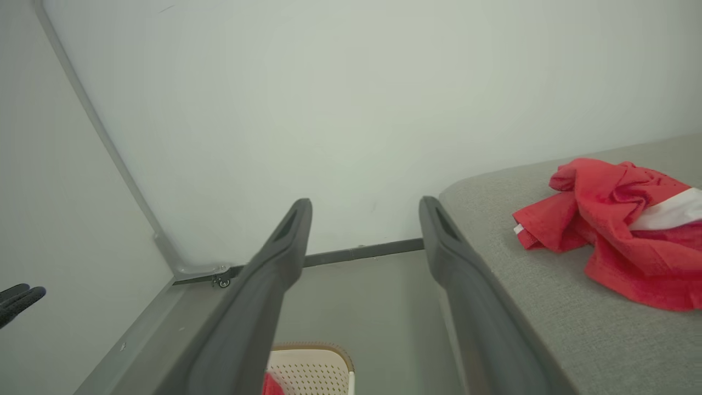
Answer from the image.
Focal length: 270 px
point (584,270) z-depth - 26 cm
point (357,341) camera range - 70 cm
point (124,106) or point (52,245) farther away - Point (124,106)
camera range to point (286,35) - 65 cm
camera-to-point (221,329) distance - 6 cm
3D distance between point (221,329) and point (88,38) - 105 cm
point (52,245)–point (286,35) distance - 78 cm
